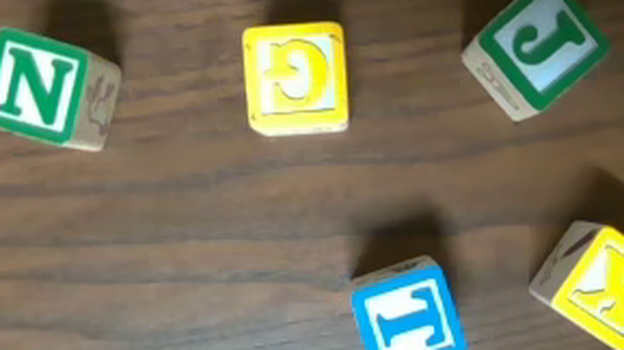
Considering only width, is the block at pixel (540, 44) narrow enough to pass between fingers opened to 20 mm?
No.
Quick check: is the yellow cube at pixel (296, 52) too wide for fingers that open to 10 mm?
Yes.
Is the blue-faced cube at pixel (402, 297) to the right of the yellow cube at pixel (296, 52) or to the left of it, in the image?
Right.
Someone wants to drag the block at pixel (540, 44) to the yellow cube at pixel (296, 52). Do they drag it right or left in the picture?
Left.
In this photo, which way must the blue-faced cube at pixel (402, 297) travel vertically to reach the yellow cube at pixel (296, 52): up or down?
Up.
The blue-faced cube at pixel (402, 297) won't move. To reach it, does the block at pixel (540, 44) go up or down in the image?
Down.
